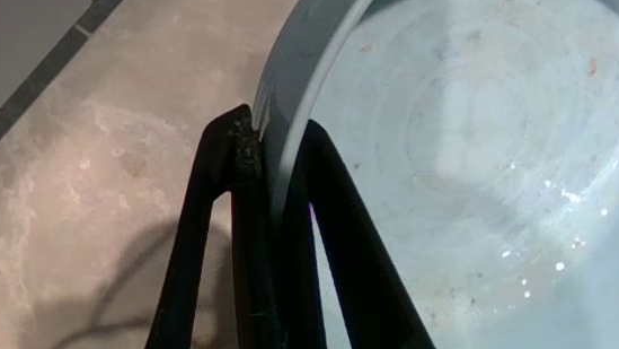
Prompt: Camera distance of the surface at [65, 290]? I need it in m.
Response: 0.647m

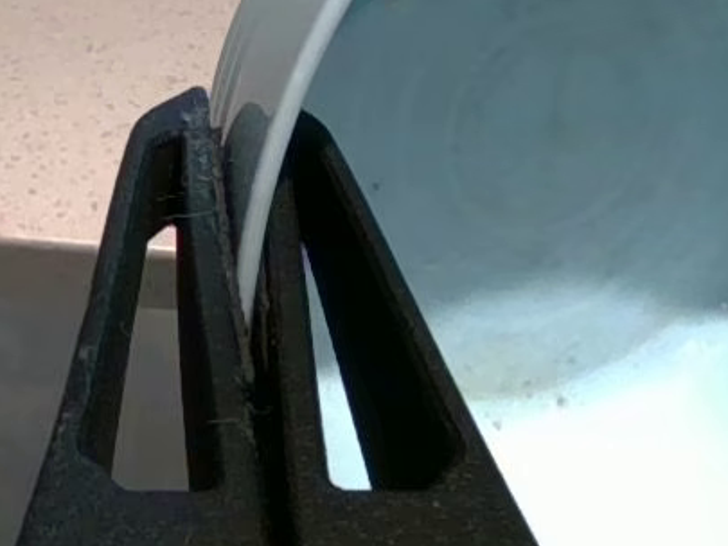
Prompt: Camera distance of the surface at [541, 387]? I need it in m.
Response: 0.232m

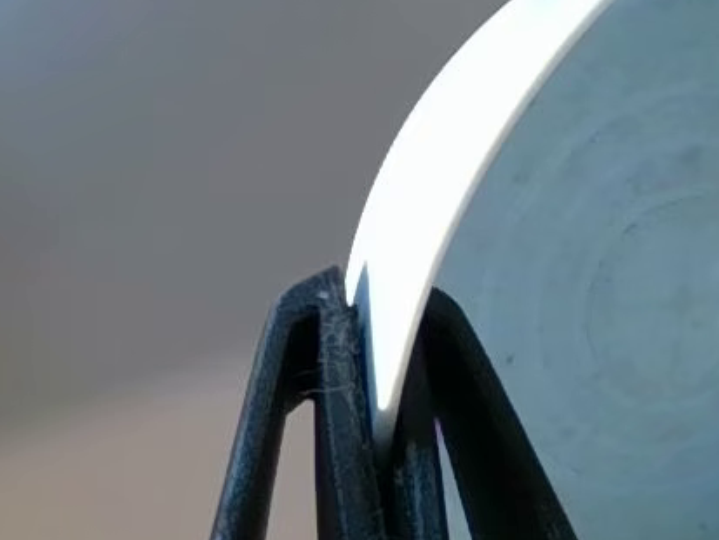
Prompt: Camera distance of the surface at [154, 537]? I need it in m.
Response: 0.307m

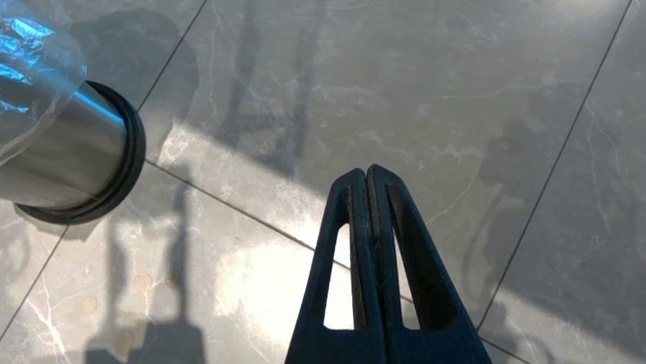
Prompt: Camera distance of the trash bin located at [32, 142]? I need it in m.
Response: 0.473m

